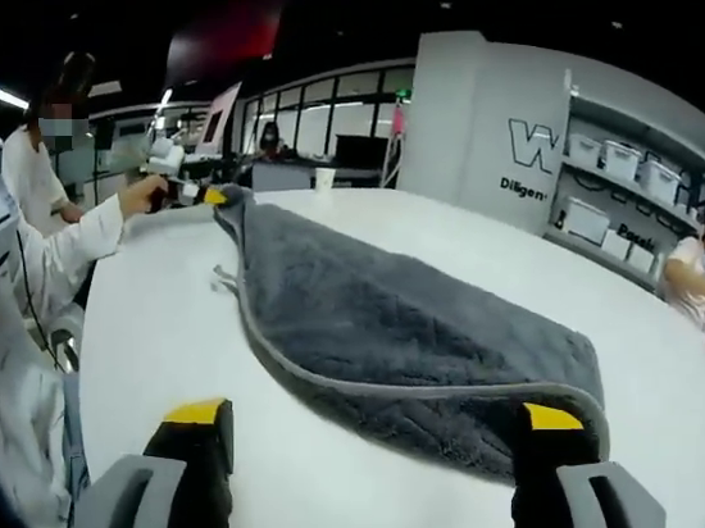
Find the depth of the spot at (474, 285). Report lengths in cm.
approximately 37.4 cm
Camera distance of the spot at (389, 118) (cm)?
approximately 371.9 cm
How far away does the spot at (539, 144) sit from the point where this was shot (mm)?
approximately 1980 mm
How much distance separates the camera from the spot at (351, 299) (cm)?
approximately 28.6 cm
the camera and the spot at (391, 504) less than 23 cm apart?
yes
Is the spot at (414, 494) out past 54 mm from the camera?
yes
